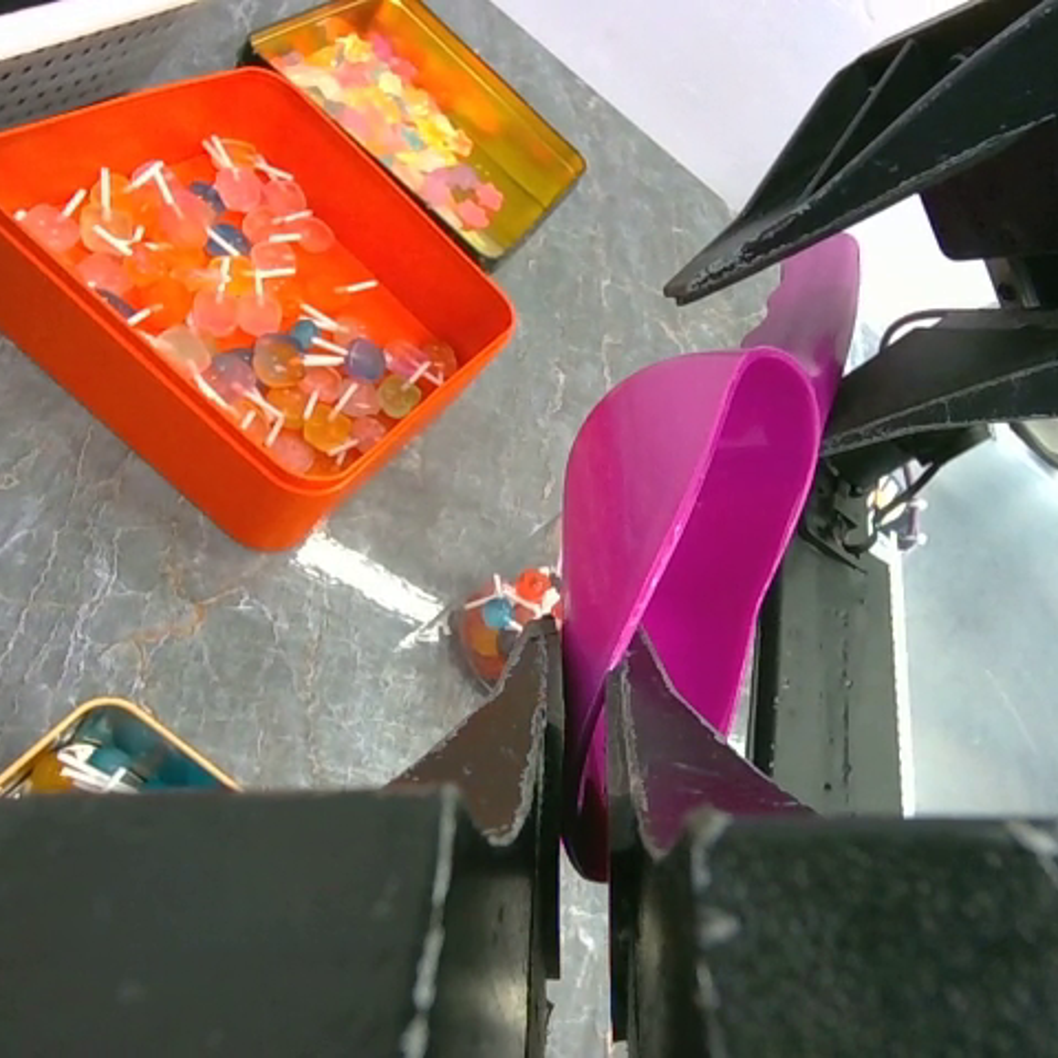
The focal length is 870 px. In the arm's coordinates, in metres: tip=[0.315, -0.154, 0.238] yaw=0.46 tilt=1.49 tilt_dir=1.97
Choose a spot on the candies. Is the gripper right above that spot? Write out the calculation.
Candies: pixel (245, 274)
Where the gripper would land: (241, 885)
Offset right in the picture ~ -0.062 m
Offset up in the picture ~ 0.275 m
Picture right, in the arm's axes = (cos(yaw), sin(yaw)) = (cos(0.46), sin(0.46)) = (0.896, 0.444)
Picture up, in the arm's axes = (-sin(yaw), cos(yaw)) = (-0.444, 0.896)
Move = offset right * picture right + offset up * picture up = -0.062 * (0.896, 0.444) + 0.275 * (-0.444, 0.896) = (-0.178, 0.219) m
Goal = tip + move = (0.315, -0.154) + (-0.178, 0.219) = (0.137, 0.065) m
Distance to move = sqrt((-0.178)**2 + 0.219**2) = 0.282 m
Lined up (within 0.02 m)? 0.282 >= 0.02, so no
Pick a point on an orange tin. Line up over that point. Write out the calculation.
Orange tin: pixel (91, 397)
Where the gripper would land: (241, 885)
Offset right in the picture ~ -0.102 m
Offset up in the picture ~ 0.173 m
Picture right, in the arm's axes = (cos(yaw), sin(yaw)) = (cos(0.46), sin(0.46)) = (0.896, 0.444)
Picture up, in the arm's axes = (-sin(yaw), cos(yaw)) = (-0.444, 0.896)
Move = offset right * picture right + offset up * picture up = -0.102 * (0.896, 0.444) + 0.173 * (-0.444, 0.896) = (-0.168, 0.110) m
Goal = tip + move = (0.315, -0.154) + (-0.168, 0.110) = (0.147, -0.044) m
Distance to move = sqrt((-0.168)**2 + 0.110**2) = 0.201 m
Lined up already (within 0.02 m)? 0.201 >= 0.02, so no
